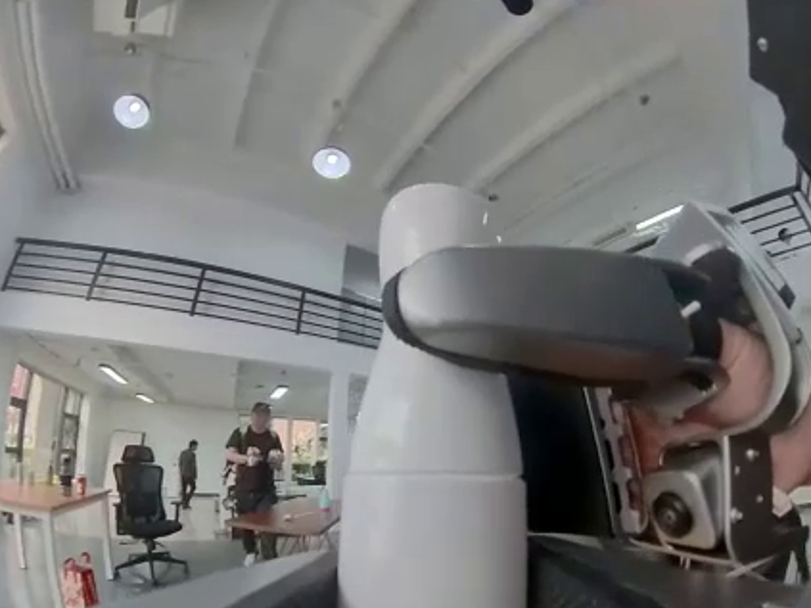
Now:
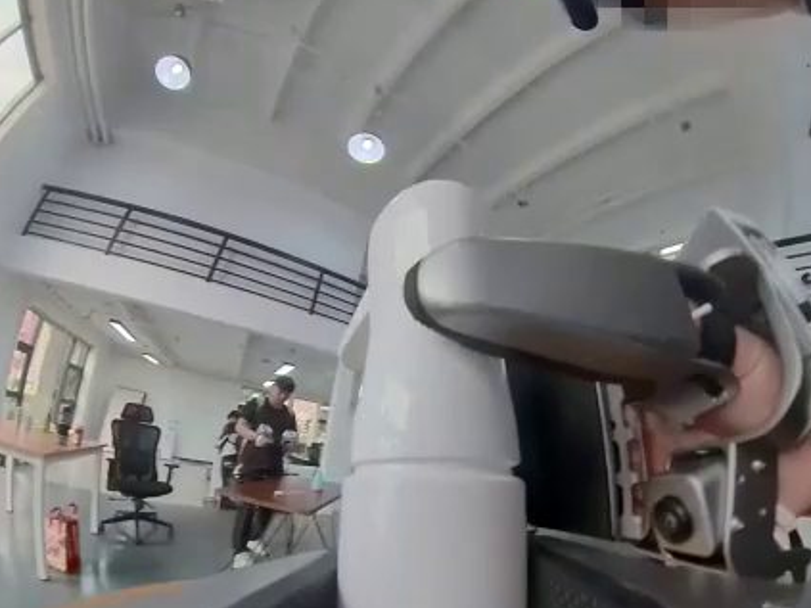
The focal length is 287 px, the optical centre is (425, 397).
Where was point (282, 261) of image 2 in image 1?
[263, 286]
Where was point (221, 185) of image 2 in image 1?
[193, 217]
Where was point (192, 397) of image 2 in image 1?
[190, 432]
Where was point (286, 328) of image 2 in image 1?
[275, 352]
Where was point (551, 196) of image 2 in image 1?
[520, 187]
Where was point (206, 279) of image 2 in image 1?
[189, 312]
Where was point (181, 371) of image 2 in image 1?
[176, 407]
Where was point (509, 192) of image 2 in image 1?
[477, 188]
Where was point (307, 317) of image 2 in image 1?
[294, 338]
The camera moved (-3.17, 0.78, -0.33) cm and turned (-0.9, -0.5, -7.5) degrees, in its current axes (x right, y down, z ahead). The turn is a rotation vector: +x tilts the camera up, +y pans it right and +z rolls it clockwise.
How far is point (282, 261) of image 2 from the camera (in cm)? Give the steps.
Match in image 1: (263, 286)
Lens distortion: too large to triangulate
Depth ≈ 542.6 cm
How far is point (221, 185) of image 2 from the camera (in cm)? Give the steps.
Match in image 1: (193, 217)
Lens distortion: too large to triangulate
Depth ≈ 449.9 cm
